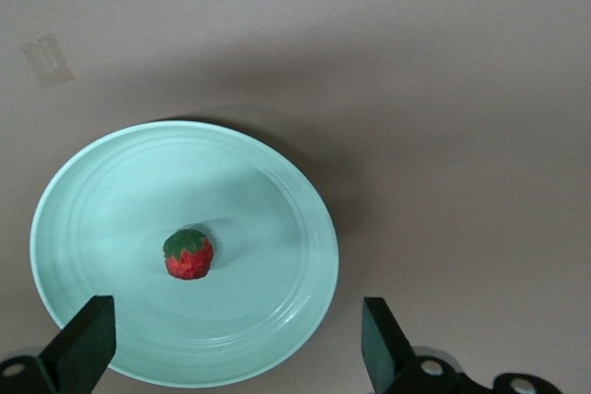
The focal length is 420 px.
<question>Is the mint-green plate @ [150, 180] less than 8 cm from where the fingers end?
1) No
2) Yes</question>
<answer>1) No</answer>
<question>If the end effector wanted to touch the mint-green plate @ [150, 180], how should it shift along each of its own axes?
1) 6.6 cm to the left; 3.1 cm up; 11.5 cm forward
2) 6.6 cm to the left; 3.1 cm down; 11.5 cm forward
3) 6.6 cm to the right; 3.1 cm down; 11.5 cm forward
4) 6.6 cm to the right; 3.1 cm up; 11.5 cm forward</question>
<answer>1) 6.6 cm to the left; 3.1 cm up; 11.5 cm forward</answer>
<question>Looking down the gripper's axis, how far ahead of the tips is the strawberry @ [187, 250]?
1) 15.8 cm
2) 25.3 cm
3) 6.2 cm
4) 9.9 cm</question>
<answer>4) 9.9 cm</answer>
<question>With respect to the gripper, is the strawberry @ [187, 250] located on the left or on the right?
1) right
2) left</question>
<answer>2) left</answer>
